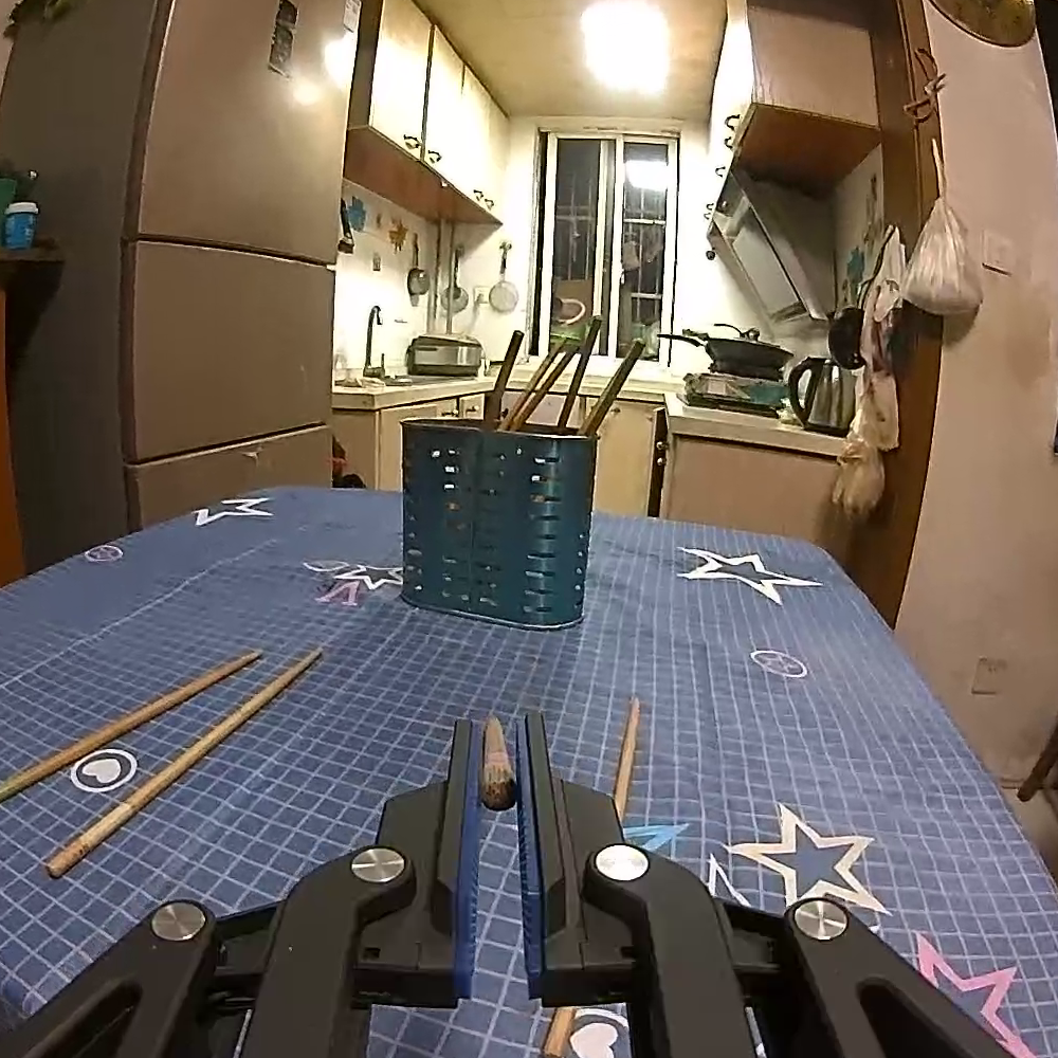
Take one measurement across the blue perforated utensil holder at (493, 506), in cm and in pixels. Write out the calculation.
Actual span ~ 13.8 cm
Opposite edges: (404, 517), (588, 530)
Span in pixels = sqrt((588 - 404)**2 + (530 - 517)**2) = 184 px
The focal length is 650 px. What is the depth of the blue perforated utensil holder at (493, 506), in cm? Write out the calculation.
Distance from the camera = focal length * actual span / span in pixels = 650 * 13.8 / 184 = 48.8 cm
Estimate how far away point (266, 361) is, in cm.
112.4
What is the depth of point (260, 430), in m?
1.15
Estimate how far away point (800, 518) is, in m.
1.56
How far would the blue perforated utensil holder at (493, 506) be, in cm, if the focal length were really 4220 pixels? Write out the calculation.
Distance from the camera = focal length * actual span / span in pixels = 4220 * 13.8 / 184 = 316.5 cm
